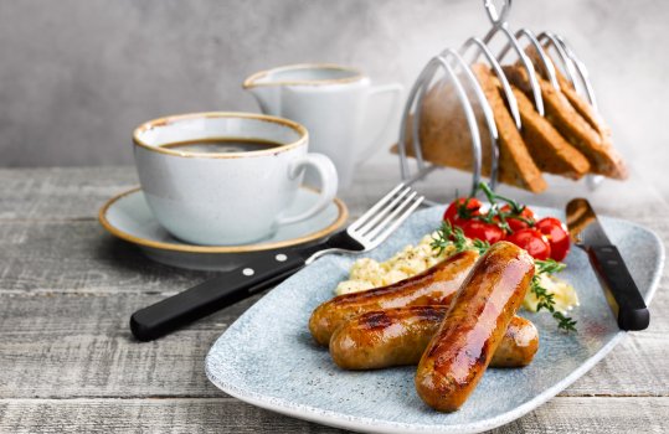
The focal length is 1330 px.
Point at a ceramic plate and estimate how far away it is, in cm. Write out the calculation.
Pixel: (214, 258)
Edges: (112, 233), (345, 221)
Size in pixels = √((345 - 112)² + (233 - 221)²) = 233 px
True size ≈ 14.5 cm
Depth = focal length × true size / size in pixels = 1330 × 14.5 / 233 = 82.8 cm
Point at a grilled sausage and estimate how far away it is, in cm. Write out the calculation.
Pixel: (415, 336)
Edges: (330, 339), (536, 339)
Size in pixels = 536 - 330 = 206 px
True size ≈ 10.0 cm
Depth = focal length × true size / size in pixels = 1330 × 10.0 / 206 = 64.6 cm
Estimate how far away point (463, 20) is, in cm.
114.8
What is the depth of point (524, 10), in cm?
114.7
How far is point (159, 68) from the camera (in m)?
1.177
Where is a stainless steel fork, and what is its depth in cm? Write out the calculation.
Pixel: (272, 268)
Edges: (133, 332), (421, 201)
Size in pixels = √((421 - 133)² + (332 - 201)²) = 316 px
True size ≈ 17.8 cm
Depth = focal length × true size / size in pixels = 1330 × 17.8 / 316 = 74.9 cm
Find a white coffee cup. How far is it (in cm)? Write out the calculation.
Pixel: (227, 175)
Edges: (138, 170), (336, 180)
Size in pixels = √((336 - 138)² + (180 - 170)²) = 198 px
True size ≈ 12.0 cm
Depth = focal length × true size / size in pixels = 1330 × 12.0 / 198 = 80.6 cm
